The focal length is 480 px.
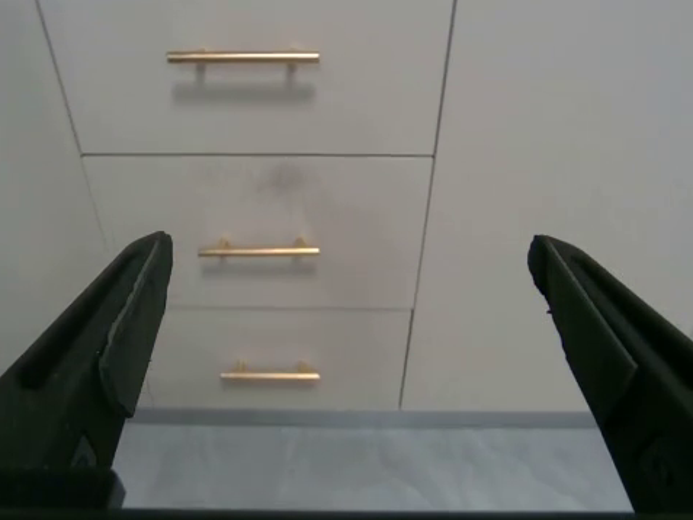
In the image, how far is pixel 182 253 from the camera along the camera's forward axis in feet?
2.018

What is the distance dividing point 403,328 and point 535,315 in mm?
196

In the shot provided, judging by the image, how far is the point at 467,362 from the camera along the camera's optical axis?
0.771m

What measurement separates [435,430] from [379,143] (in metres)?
0.565

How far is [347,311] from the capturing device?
27.32 inches

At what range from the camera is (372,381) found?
0.784 meters

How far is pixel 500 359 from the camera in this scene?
0.772m

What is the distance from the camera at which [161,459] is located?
820 mm

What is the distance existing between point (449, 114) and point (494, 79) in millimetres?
58

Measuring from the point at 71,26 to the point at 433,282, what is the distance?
524 mm

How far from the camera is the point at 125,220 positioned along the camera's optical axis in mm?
584

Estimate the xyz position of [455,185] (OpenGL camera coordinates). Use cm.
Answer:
(13.2, 9.2, -58.9)

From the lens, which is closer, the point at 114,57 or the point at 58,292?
the point at 114,57

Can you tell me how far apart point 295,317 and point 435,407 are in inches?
12.54

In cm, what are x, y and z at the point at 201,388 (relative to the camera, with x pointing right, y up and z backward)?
(-24.4, -21.6, -77.9)

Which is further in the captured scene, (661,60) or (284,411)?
(284,411)

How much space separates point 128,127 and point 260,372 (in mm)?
425

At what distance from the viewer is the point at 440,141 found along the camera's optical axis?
1.822 ft

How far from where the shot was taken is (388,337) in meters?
0.728

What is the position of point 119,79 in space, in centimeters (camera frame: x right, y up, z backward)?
(-24.1, 19.2, -48.7)

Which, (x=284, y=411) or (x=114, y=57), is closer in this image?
(x=114, y=57)
